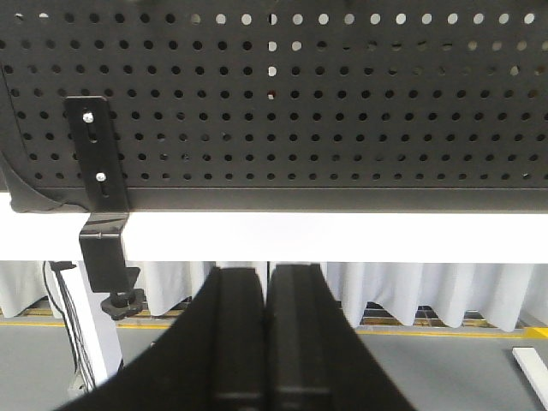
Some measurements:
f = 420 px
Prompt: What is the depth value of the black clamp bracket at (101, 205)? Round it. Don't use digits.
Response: Thirty-three centimetres

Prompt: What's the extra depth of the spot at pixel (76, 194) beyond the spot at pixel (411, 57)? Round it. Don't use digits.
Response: Five centimetres

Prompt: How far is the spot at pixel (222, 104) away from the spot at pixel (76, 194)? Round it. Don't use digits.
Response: Fourteen centimetres

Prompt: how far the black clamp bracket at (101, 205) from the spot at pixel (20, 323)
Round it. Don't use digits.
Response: One hundred twenty-seven centimetres

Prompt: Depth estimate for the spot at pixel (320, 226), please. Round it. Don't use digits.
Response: Thirty-three centimetres

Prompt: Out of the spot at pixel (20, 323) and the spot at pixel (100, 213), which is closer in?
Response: The spot at pixel (100, 213)

